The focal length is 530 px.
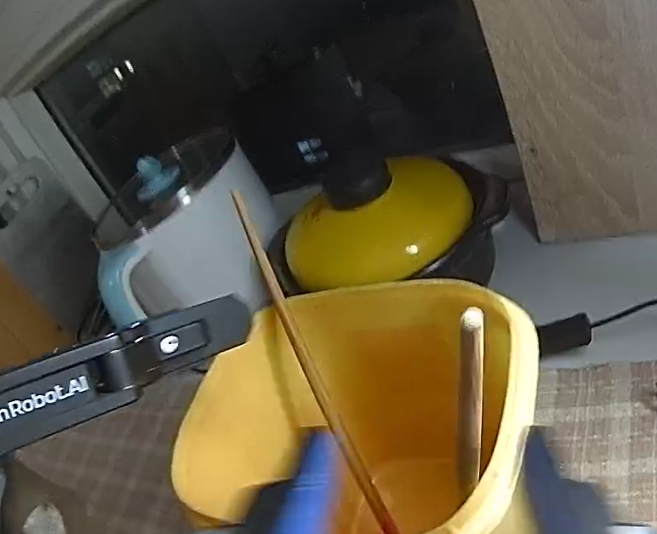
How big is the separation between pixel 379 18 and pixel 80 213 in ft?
1.66

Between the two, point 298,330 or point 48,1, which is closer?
point 298,330

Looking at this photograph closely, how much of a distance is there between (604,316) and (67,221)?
2.246 ft

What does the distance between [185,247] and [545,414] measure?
0.31 m

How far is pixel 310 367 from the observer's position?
0.24 meters

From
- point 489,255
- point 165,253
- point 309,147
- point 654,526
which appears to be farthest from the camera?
point 309,147

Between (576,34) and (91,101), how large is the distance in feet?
1.93

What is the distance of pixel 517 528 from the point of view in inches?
6.58

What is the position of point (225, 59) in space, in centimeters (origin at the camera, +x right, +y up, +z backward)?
(-11.6, 22.1, -52.6)

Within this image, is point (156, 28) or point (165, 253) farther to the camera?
point (156, 28)

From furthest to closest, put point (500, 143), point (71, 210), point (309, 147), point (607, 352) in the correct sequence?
point (71, 210), point (309, 147), point (500, 143), point (607, 352)

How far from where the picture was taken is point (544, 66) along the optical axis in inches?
12.31

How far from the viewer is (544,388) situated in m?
0.30

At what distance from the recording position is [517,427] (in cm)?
14.6

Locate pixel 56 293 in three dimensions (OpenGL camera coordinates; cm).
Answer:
(-38.5, -2.9, -66.6)

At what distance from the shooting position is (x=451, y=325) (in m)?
0.21

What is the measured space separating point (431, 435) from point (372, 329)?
0.08m

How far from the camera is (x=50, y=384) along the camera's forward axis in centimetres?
11.9

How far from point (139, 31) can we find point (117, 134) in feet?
0.55

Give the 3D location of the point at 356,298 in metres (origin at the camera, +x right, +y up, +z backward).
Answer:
(0.012, -0.014, -0.227)

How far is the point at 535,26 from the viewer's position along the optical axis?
29.9 cm

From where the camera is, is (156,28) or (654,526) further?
(156,28)

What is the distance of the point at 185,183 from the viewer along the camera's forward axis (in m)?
0.43
